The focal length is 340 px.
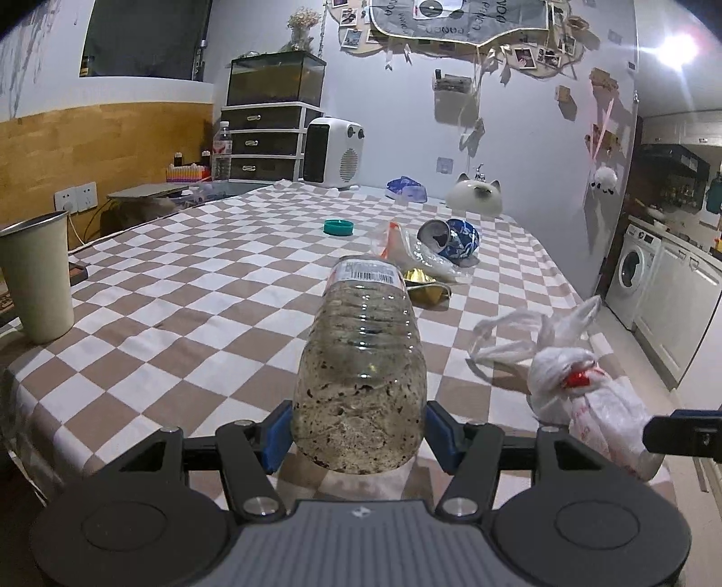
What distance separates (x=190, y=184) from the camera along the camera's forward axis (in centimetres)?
99.2

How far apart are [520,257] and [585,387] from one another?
45.2 centimetres

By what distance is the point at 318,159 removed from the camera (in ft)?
2.908

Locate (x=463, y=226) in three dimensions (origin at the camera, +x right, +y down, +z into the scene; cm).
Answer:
(16.3, -16.2, 49.6)

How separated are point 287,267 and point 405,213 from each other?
47.3 cm

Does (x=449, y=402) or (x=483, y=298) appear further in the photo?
(x=483, y=298)

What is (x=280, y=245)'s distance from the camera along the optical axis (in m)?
0.464

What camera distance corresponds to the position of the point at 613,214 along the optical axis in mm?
919

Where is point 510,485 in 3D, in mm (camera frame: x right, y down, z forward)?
(83, 86, 159)

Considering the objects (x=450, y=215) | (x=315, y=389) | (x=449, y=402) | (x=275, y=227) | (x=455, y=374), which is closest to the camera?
(x=315, y=389)

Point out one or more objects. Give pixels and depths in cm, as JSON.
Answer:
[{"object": "bag", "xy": [586, 398], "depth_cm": 17.7}, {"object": "crushed can", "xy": [451, 235], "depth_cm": 45.4}]

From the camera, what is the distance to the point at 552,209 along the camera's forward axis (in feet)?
3.295

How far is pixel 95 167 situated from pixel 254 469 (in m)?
1.231

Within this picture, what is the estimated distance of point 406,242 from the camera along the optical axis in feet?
1.270

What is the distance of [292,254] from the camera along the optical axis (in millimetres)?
437

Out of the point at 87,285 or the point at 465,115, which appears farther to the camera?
the point at 465,115

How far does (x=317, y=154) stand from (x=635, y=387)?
82.82 inches

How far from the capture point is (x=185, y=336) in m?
0.246
